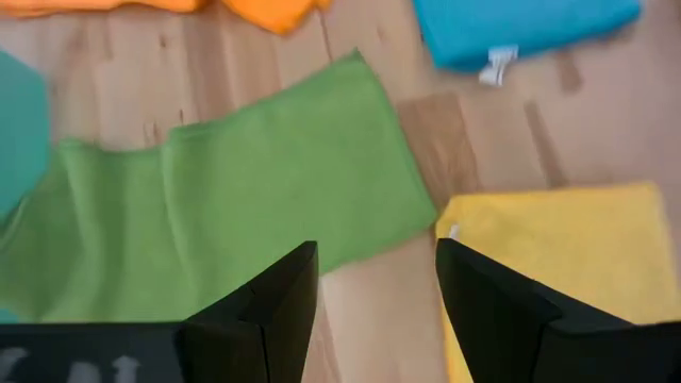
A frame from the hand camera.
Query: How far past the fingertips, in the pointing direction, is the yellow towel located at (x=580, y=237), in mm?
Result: 109 millimetres
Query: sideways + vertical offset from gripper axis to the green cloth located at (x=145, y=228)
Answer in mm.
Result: left: 176 millimetres, then down: 68 millimetres
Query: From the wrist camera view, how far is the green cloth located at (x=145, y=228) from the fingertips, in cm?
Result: 24.8 centimetres
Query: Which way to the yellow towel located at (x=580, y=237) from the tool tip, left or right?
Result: right
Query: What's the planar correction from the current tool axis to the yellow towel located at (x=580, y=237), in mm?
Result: right: 148 millimetres, then down: 49 millimetres
